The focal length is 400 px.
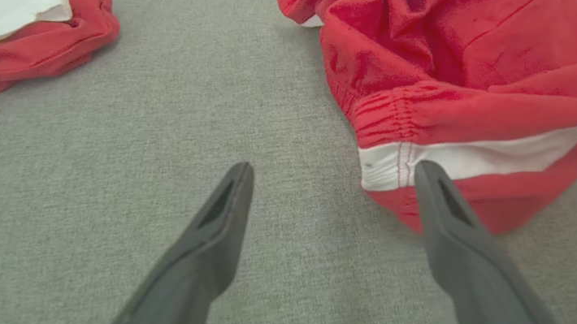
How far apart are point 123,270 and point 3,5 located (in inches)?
8.05

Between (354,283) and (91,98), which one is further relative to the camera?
(91,98)

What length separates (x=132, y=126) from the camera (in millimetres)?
231

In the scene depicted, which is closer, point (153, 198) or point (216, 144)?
point (153, 198)

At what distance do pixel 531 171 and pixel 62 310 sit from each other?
0.196 m

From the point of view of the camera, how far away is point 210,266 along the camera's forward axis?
0.083m

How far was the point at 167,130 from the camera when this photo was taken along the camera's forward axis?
227 mm

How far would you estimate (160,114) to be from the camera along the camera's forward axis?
0.777ft

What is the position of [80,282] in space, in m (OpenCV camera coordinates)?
(-0.086, 0.050, 0.172)

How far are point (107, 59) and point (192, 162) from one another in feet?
0.406

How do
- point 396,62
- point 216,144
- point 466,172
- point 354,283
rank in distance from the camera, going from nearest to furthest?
point 466,172 → point 354,283 → point 396,62 → point 216,144

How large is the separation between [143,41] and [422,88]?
0.763ft

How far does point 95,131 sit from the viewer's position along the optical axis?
0.755ft

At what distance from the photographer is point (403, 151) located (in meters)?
0.131

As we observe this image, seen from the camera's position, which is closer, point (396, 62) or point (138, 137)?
point (396, 62)

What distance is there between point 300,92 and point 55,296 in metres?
0.162

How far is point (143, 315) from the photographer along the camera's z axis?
0.068 meters

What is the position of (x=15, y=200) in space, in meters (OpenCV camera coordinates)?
(-0.131, 0.019, 0.200)

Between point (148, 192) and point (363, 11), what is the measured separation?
0.143m

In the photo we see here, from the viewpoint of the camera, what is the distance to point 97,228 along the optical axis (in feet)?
0.617

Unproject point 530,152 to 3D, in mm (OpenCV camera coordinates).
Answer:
(94, -4, 144)

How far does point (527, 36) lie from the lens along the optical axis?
0.632 feet

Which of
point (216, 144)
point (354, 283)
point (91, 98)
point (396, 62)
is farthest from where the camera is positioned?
point (91, 98)
